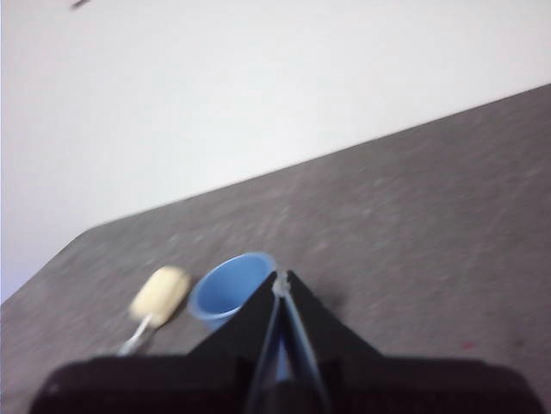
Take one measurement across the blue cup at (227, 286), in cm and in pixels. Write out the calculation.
Physical size: about 8.5 cm
Edges: (197, 317), (262, 252)
Size in pixels = sqrt((262 - 197)^2 + (317 - 252)^2) = 92 px
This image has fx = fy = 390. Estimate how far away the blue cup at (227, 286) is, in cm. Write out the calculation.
Distance from the camera = focal length * physical size / size in pixels = 390 * 8.5 / 92 = 36.0 cm
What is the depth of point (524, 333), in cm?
31.0
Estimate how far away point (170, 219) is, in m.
0.886
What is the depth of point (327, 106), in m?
0.765
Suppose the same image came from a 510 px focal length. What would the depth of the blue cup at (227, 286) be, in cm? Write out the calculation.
Distance from the camera = focal length * physical size / size in pixels = 510 * 8.5 / 92 = 47.1 cm
